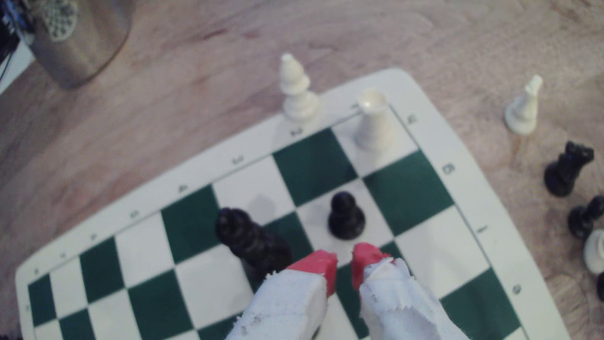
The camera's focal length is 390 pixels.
Relative to the camera, the point at [349, 276] sits at a depth of 179 mm.
The distance from the camera to the point at [539, 275] is 162 mm.
The z-distance from the camera to the point at [357, 79] is 234 mm.
The point at [416, 189] lies at roughly 195 mm from the camera.
Seen from the camera, the point at [551, 102] lies at a depth of 206 mm.
The distance between the lens and the point at [203, 228] is 203 mm.
Relative to the camera, the point at [451, 314] sits at a depth of 162 mm.
